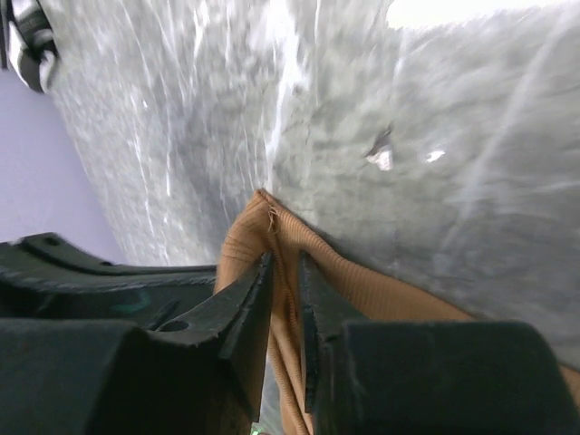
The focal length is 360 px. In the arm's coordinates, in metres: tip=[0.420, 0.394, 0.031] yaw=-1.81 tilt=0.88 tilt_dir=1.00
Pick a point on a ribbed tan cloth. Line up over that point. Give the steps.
Ribbed tan cloth: at (266, 227)
Where the gripper would land: (290, 256)
Error right in the picture ≈ -0.015 m
Error up in the picture ≈ 0.008 m
Picture right, in the arm's axes = (cos(yaw), sin(yaw)) = (cos(-1.81), sin(-1.81)) = (-0.237, -0.972)
Picture up, in the arm's axes = (-sin(yaw), cos(yaw)) = (0.972, -0.237)
Move = error right × picture right + error up × picture up = -0.015 × (-0.237, -0.972) + 0.008 × (0.972, -0.237) = (0.011, 0.013) m
Target = tip + move = (0.420, 0.394) + (0.011, 0.013) = (0.431, 0.407) m
Length of the move = √(0.011² + 0.013²) = 0.017 m
Lined up already (within 0.02 m)? 0.017 < 0.02, so yes
